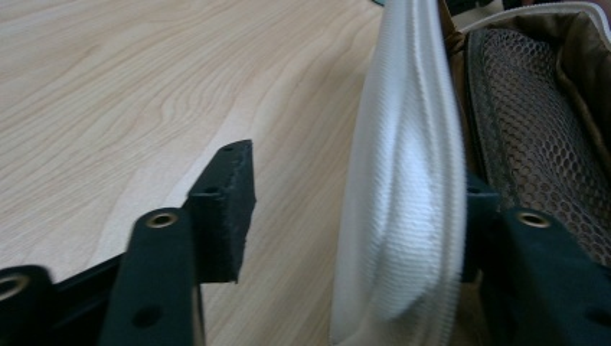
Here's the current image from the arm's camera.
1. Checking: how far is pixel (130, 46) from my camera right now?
8.4 in
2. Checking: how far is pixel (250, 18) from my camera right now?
10.5 in
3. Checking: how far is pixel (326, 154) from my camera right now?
7.7 in
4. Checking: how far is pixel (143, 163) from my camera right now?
6.5 in
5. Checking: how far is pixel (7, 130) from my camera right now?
6.3 in
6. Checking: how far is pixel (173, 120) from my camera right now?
7.3 in
